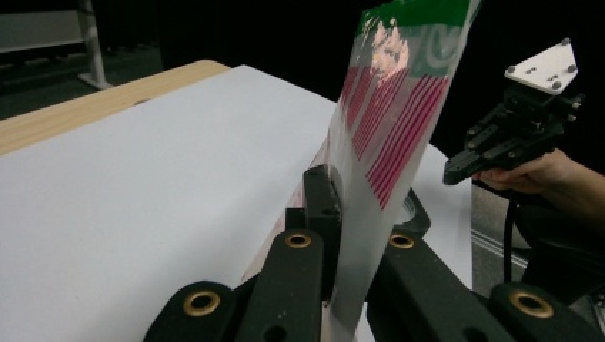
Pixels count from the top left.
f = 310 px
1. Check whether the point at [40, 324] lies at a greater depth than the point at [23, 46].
no
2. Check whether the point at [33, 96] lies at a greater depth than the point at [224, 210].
yes
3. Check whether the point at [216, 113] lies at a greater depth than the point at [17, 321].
yes
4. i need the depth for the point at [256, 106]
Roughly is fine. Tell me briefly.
Looking through the camera, the point at [256, 106] is about 0.54 metres away.
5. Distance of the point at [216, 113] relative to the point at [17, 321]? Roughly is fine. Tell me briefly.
From the point at [17, 321] to the point at [216, 113] it is 0.35 metres.
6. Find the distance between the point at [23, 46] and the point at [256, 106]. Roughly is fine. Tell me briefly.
The distance from the point at [23, 46] to the point at [256, 106] is 1.53 metres.
